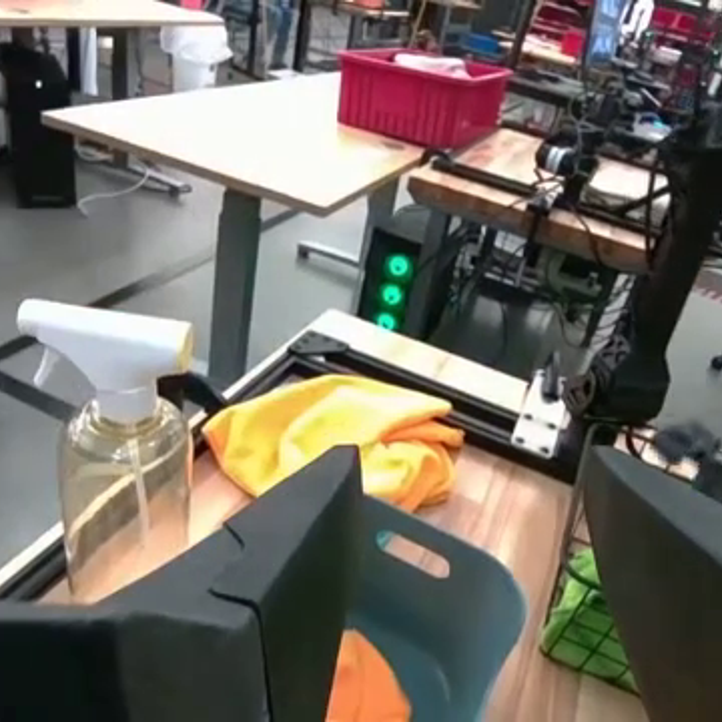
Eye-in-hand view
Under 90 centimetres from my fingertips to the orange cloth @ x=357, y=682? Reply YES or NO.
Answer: YES
